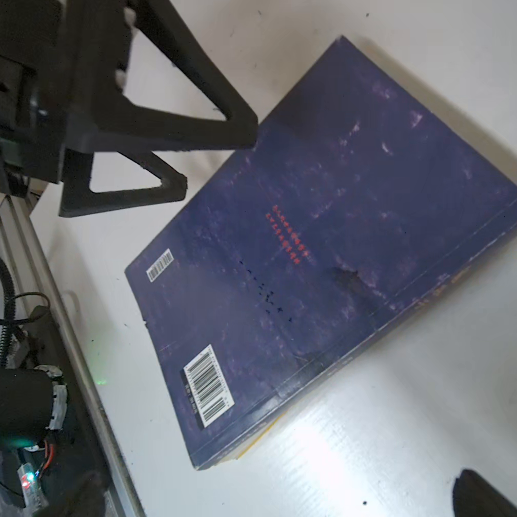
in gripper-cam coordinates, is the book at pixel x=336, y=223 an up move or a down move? up
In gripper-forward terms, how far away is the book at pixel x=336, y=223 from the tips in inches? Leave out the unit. 4.5
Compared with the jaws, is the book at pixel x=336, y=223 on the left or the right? right
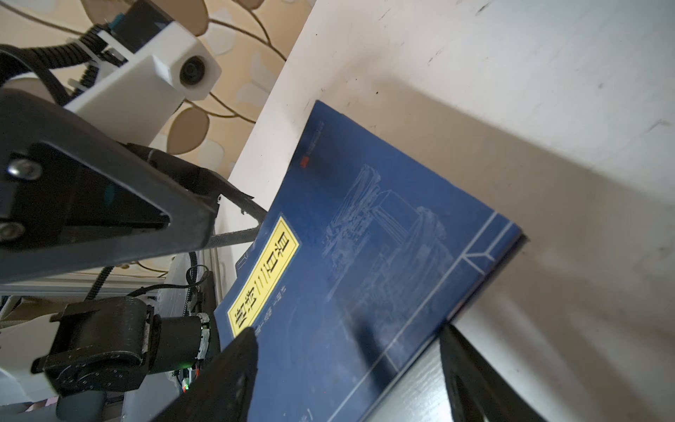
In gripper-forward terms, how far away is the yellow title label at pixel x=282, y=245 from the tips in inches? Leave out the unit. 2.8
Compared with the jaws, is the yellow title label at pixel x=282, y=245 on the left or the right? left
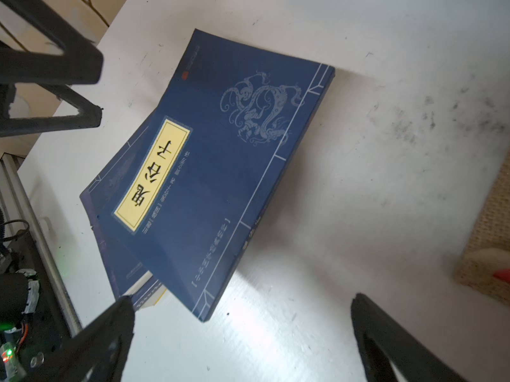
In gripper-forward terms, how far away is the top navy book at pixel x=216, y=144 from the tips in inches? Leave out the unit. 3.9
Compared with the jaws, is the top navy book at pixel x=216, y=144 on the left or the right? left
